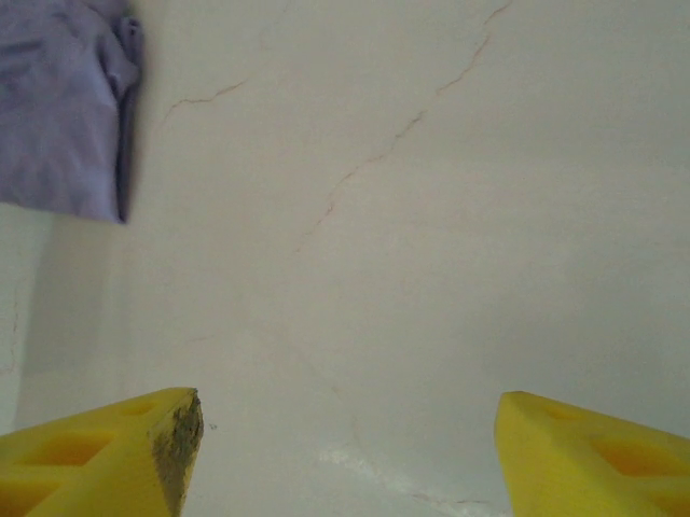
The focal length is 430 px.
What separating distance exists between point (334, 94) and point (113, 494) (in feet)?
0.699

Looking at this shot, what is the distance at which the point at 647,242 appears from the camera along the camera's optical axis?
6.20 inches

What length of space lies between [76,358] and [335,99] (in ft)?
1.015

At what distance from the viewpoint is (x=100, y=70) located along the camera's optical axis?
0.318 m

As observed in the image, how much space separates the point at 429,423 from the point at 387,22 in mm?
201

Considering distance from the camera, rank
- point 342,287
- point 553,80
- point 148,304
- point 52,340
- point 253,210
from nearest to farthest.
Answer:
point 553,80 → point 342,287 → point 253,210 → point 148,304 → point 52,340

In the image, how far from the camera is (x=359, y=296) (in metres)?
0.219

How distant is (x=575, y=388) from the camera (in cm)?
16.8

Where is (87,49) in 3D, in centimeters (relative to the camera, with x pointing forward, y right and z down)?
(32.4, -19.7, -16.2)

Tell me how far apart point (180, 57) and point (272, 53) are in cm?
8.7

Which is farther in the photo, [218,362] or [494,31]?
[218,362]

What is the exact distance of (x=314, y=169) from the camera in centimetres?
23.7

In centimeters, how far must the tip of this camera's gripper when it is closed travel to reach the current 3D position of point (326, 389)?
13.8

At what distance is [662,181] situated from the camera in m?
0.156

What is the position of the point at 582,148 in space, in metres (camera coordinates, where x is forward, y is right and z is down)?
(0.170, 0.097, -0.045)

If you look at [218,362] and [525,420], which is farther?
[218,362]

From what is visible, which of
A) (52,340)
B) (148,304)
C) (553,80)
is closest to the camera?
(553,80)

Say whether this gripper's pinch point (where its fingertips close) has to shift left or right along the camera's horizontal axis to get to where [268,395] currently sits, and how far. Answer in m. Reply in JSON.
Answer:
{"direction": "left", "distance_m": 0.044}

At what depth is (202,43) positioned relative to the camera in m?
0.289

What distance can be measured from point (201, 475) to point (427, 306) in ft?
0.625

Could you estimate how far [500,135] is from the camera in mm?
187

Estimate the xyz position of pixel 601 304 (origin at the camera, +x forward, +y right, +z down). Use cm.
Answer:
(16.4, 10.1, 1.8)

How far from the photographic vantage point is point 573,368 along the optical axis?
169 mm

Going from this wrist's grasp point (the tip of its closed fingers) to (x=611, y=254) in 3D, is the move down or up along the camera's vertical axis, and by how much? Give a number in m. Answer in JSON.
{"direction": "up", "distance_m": 0.035}

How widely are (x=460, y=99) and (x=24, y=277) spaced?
436 mm

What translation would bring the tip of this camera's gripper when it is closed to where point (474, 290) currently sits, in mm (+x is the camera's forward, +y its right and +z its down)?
(96, 58, -19)

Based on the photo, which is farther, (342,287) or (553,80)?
(342,287)
